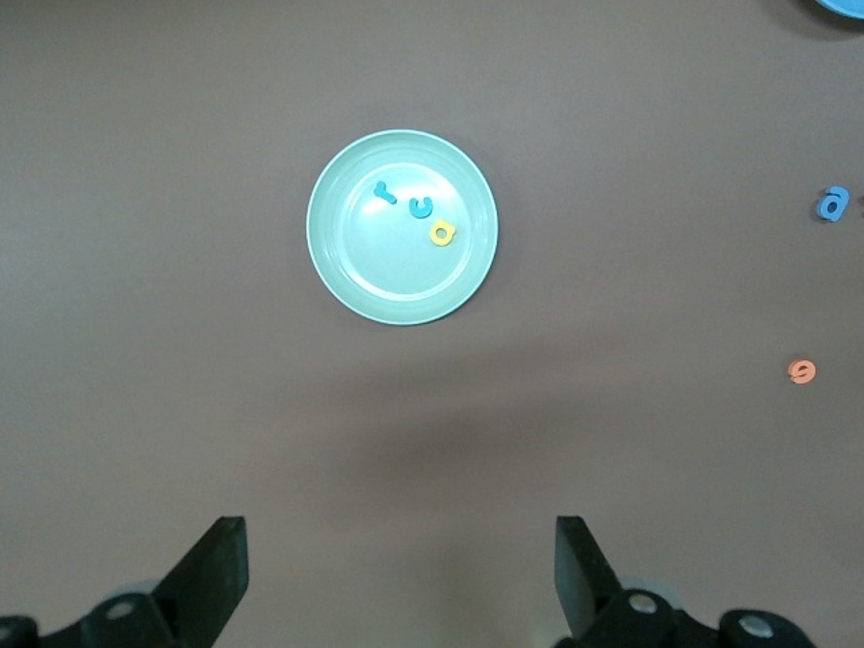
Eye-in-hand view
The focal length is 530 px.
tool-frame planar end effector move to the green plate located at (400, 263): Left: 0.029 metres, up: 0.098 metres
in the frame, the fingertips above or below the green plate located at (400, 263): Below
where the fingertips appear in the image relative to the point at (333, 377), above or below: Below
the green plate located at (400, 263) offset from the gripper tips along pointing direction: 0.406 metres
